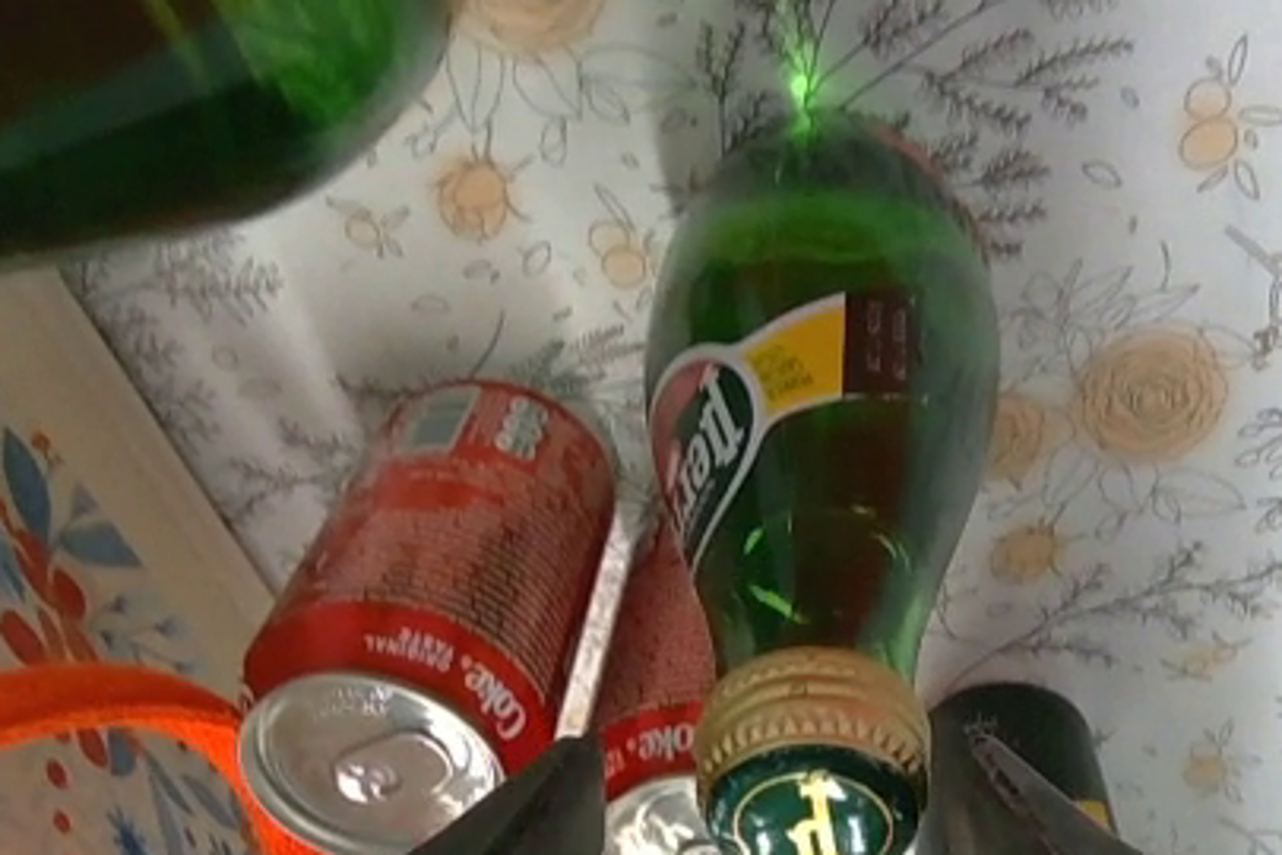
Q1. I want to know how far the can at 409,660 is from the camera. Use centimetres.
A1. 23.8 centimetres

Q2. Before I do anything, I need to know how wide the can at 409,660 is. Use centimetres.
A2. 6.1 centimetres

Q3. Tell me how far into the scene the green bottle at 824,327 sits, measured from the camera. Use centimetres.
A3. 19.8 centimetres

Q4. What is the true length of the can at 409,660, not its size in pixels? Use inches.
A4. 4.7 inches

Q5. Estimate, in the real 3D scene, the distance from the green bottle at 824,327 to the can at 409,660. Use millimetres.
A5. 104 millimetres

